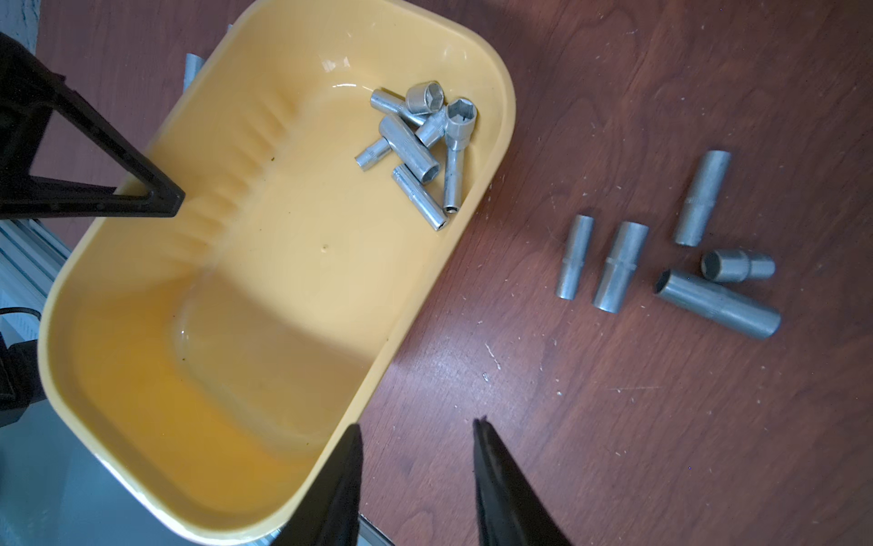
the grey metal socket @ column 704, row 188 left/right of gripper:
Right.
the silver steel socket @ column 583, row 222 left/right of gripper:
Right.
the shallow yellow plastic tub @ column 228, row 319 left/right of gripper:
Left.
the long silver socket @ column 701, row 296 left/right of gripper:
Right.
